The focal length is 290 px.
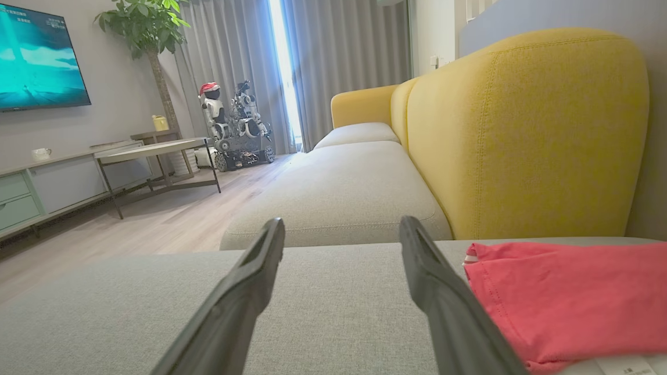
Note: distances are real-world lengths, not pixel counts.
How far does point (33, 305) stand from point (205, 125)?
383.8 cm

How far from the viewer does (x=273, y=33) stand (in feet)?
11.802

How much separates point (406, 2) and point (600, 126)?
3512 millimetres

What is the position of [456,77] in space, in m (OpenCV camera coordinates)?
(0.271, -0.243, 0.638)

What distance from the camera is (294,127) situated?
3912 millimetres

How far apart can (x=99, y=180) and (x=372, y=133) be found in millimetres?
2180

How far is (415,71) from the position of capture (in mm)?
3208

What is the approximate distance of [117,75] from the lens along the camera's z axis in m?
2.871

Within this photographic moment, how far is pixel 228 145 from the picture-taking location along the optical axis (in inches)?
134.70

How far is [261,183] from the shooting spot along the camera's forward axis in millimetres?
2550

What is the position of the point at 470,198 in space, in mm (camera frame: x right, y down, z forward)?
(272, 21, 560)

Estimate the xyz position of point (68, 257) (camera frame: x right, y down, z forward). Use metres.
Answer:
(-1.471, 0.387, 1.540)

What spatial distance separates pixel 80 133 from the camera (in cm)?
243.4

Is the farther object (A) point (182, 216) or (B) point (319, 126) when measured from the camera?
(B) point (319, 126)

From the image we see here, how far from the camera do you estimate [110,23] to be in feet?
9.223

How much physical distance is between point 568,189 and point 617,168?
0.085 meters

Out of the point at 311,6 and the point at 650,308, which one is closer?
the point at 650,308

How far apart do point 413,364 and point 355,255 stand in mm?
206

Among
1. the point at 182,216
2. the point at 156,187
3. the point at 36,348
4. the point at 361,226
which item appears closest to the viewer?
the point at 36,348

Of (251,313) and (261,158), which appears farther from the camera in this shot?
(261,158)

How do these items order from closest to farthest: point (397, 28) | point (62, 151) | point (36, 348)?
point (36, 348), point (62, 151), point (397, 28)

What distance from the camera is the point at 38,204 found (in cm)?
180.7

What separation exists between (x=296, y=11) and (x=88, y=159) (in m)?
2.700
